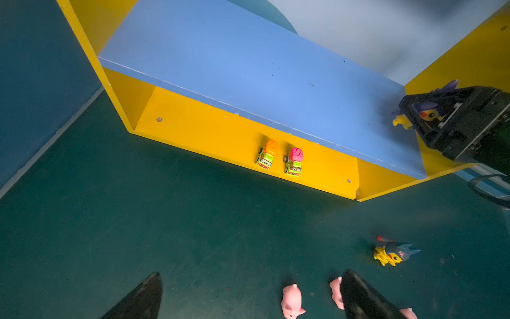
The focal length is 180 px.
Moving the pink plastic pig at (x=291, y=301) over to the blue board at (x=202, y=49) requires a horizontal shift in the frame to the left.
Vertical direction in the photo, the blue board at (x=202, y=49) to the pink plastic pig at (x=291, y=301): down.
